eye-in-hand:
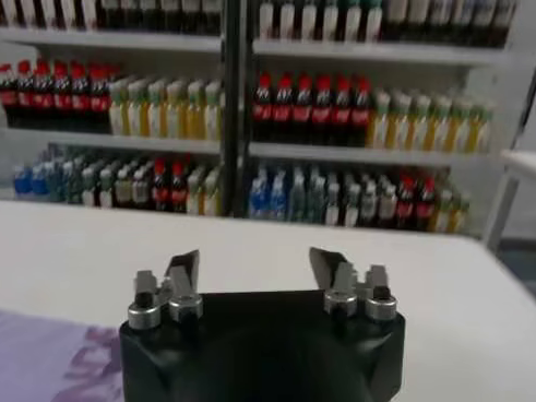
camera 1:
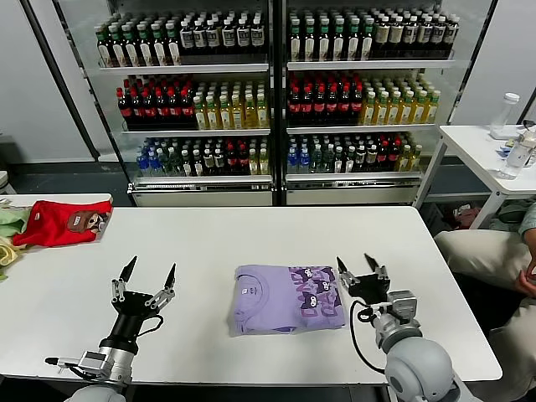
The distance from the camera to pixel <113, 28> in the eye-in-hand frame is 4 feet.
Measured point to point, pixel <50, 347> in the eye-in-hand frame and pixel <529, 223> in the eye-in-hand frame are 8 feet apart.
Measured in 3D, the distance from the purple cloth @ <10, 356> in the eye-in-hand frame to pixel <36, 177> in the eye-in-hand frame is 4 feet.
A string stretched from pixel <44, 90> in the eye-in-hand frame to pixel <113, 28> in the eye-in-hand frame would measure 1 foot.
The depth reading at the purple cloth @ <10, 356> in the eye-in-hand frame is 1 foot.
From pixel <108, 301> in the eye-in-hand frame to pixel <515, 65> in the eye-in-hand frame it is 5 feet.
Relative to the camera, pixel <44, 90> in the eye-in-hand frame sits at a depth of 4 feet.
